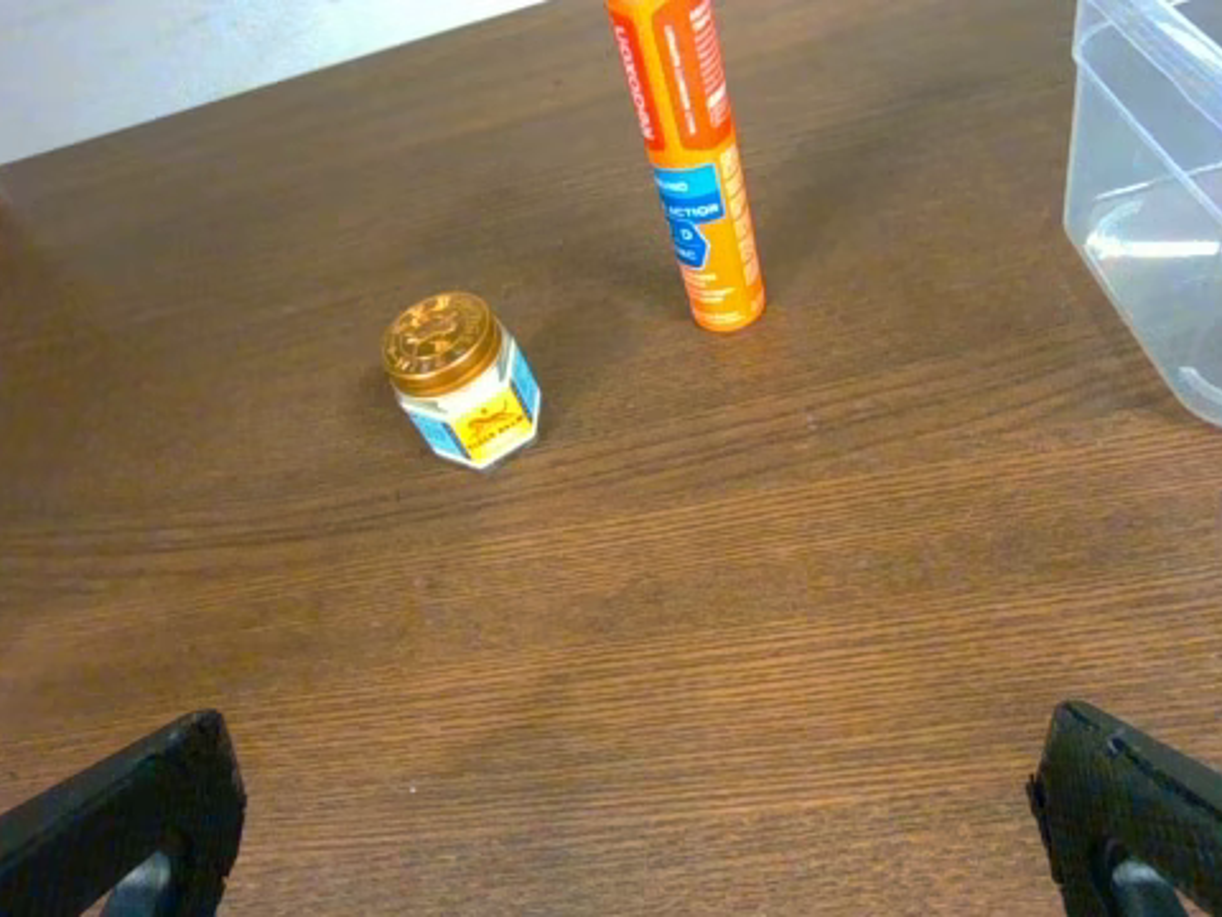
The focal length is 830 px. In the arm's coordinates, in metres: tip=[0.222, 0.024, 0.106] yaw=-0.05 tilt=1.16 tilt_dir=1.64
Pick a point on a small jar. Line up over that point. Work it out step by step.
Small jar: pixel (454, 360)
Going straight down, the gripper lands: below the picture
Offset right in the picture: about -0.082 m
Offset up in the picture: about 0.156 m
Picture right, in the arm's axes = (cos(yaw), sin(yaw)) = (cos(-0.05), sin(-0.05)) = (0.999, -0.050)
Picture up, in the arm's axes = (-sin(yaw), cos(yaw)) = (0.050, 0.999)
Move = offset right * picture right + offset up * picture up = -0.082 * (0.999, -0.050) + 0.156 * (0.050, 0.999) = (-0.074, 0.160) m
Target = tip + move = (0.222, 0.024) + (-0.074, 0.160) = (0.148, 0.184) m
Length of the move = sqrt((-0.074)^2 + 0.160^2) = 0.176 m
Lined up before moving (within 0.02 m)? 0.176 >= 0.02, so no
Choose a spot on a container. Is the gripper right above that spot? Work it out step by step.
Container: pixel (709, 212)
Going straight down, the gripper lands: below the picture
Offset right in the picture: about 0.003 m
Offset up in the picture: about 0.197 m
Picture right, in the arm's axes = (cos(yaw), sin(yaw)) = (cos(-0.05), sin(-0.05)) = (0.999, -0.050)
Picture up, in the arm's axes = (-sin(yaw), cos(yaw)) = (0.050, 0.999)
Move = offset right * picture right + offset up * picture up = 0.003 * (0.999, -0.050) + 0.197 * (0.050, 0.999) = (0.013, 0.197) m
Target = tip + move = (0.222, 0.024) + (0.013, 0.197) = (0.235, 0.221) m
Length of the move = sqrt(0.013^2 + 0.197^2) = 0.197 m
Lined up (within 0.02 m)? 0.197 >= 0.02, so no
